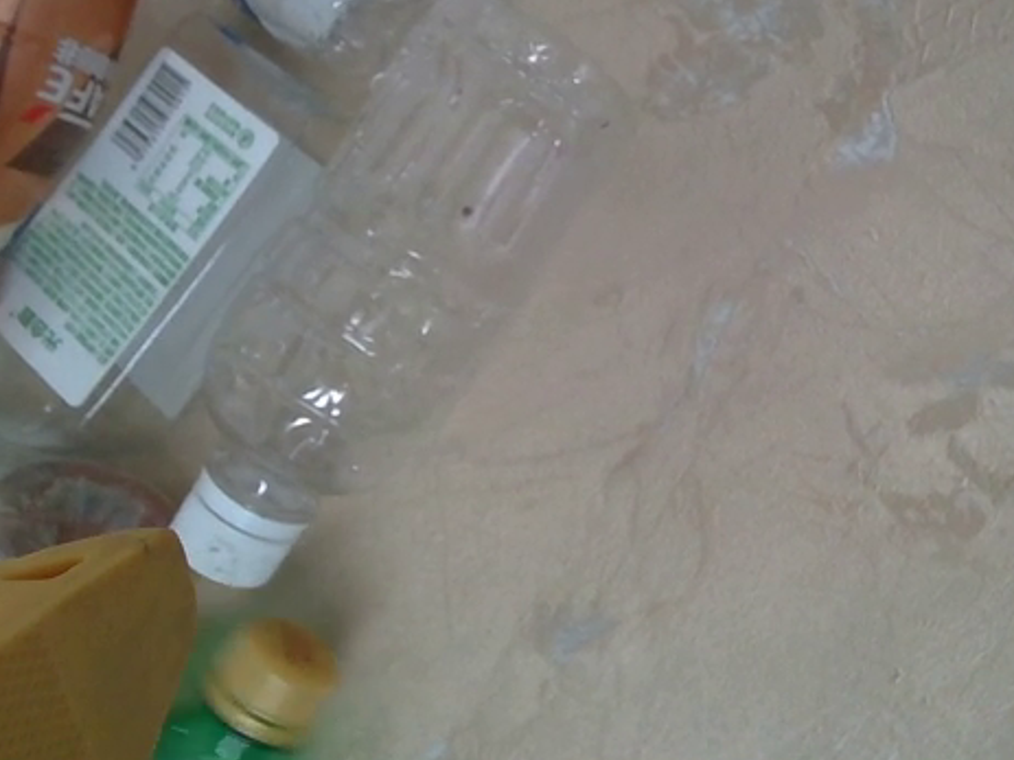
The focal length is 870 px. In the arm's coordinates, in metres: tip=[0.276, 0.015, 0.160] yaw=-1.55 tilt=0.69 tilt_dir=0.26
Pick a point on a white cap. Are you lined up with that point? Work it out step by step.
White cap: pixel (235, 546)
Where the gripper would land if it went straight down: (725, 489)
Offset right in the image ≈ -0.119 m
Offset up in the image ≈ -0.014 m
Image right, in the arm's axes = (cos(yaw), sin(yaw)) = (cos(-1.55), sin(-1.55)) = (0.021, -1.000)
Image up, in the arm's axes = (-sin(yaw), cos(yaw)) = (1.000, 0.021)
Move = offset right × image right + offset up × image up = -0.119 × (0.021, -1.000) + (-0.014) × (1.000, 0.021) = (-0.016, 0.119) m
New position = tip + move = (0.276, 0.015) + (-0.016, 0.119) = (0.260, 0.134) m
Length of the move = √((-0.016)² + 0.119²) = 0.120 m
Lined up (within 0.02 m)? 0.120 ≥ 0.02, so no
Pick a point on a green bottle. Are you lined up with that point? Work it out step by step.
Green bottle: pixel (231, 743)
Where the gripper would land if it went straight down: (725, 489)
Offset right in the image ≈ -0.123 m
Offset up in the image ≈ -0.063 m
Image right, in the arm's axes = (cos(yaw), sin(yaw)) = (cos(-1.55), sin(-1.55)) = (0.021, -1.000)
Image up, in the arm's axes = (-sin(yaw), cos(yaw)) = (1.000, 0.021)
Move = offset right × image right + offset up × image up = -0.123 × (0.021, -1.000) + (-0.063) × (1.000, 0.021) = (-0.066, 0.122) m
New position = tip + move = (0.276, 0.015) + (-0.066, 0.122) = (0.210, 0.137) m
Length of the move = √((-0.066)² + 0.122²) = 0.139 m
Lined up (within 0.02 m)? 0.139 ≥ 0.02, so no
